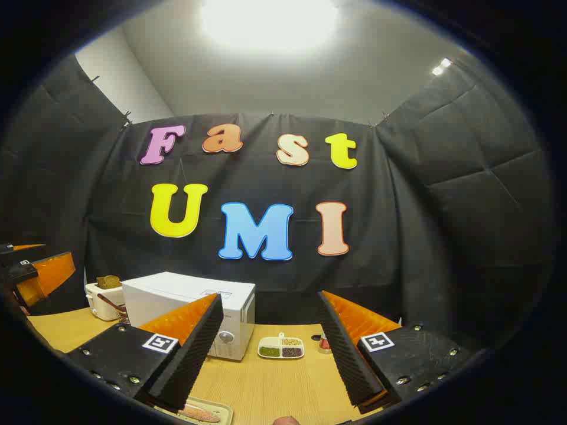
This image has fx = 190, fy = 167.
- depth reading for the knob @ <225, 336>: 37cm.
- farther one between the microwave @ <173, 301> and pixel <362, 282>: Pixel <362, 282>.
- pixel <355, 198>/pixel <346, 82> closer to camera: Pixel <355, 198>.
- camera depth of pixel <143, 168>: 90cm.
